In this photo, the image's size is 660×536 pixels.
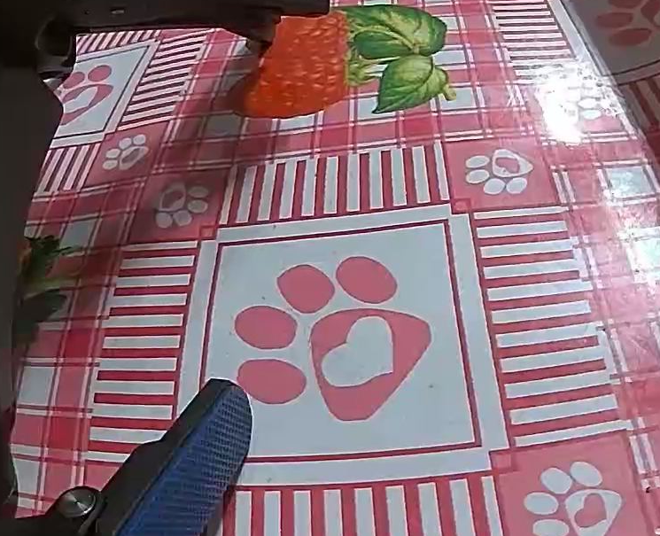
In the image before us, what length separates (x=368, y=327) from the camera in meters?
0.129

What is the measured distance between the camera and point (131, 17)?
0.123m

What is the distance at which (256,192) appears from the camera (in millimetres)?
163

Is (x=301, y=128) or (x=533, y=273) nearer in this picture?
(x=533, y=273)

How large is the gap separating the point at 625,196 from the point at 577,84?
0.178 ft

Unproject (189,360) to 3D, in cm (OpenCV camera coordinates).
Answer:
(-3.6, 2.3, 13.3)

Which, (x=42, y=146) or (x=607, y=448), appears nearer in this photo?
(x=607, y=448)

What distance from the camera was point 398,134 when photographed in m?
0.167

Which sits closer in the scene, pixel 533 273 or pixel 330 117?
pixel 533 273

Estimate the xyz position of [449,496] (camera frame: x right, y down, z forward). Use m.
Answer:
(0.022, 0.046, 0.101)

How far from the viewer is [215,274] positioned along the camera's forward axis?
148 millimetres

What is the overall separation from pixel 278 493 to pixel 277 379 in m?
0.027

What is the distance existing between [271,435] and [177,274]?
0.182ft

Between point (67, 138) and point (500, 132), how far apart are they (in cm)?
16.7

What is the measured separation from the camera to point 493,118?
16.3 cm

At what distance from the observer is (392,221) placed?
14.6 centimetres

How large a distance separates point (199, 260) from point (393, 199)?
2.26 inches

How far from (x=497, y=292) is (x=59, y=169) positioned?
164 mm

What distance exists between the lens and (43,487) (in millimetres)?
119

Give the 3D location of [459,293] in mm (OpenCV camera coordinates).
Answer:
(31, 6, 129)

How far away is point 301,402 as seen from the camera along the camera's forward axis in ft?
0.398

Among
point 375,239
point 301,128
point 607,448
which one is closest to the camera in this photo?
point 607,448

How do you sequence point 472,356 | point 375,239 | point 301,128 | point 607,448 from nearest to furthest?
1. point 607,448
2. point 472,356
3. point 375,239
4. point 301,128
